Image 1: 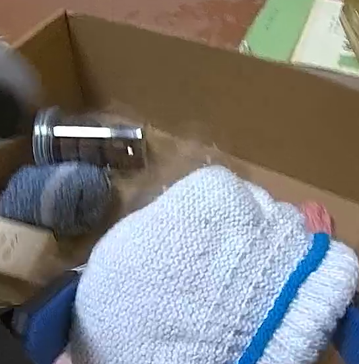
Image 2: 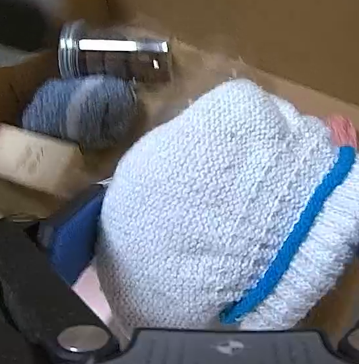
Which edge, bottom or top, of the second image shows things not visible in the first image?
bottom
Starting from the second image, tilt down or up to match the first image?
up
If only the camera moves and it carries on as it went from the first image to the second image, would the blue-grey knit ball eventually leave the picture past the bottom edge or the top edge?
the top edge
